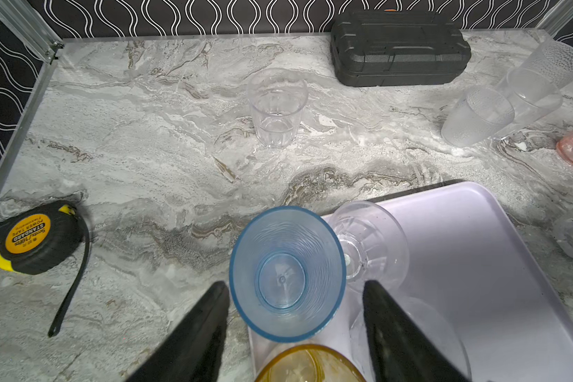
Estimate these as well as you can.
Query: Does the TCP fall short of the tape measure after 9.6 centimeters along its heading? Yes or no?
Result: yes
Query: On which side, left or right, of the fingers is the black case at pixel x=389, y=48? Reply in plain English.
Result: I'm going with right.
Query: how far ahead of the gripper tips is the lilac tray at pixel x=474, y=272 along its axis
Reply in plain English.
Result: Around 15.2 centimeters to go.
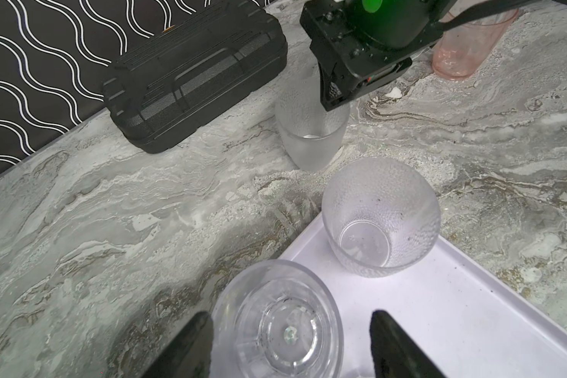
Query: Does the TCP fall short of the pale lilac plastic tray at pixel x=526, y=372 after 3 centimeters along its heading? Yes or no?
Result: yes
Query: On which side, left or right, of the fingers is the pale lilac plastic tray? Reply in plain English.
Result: I'm going with right.
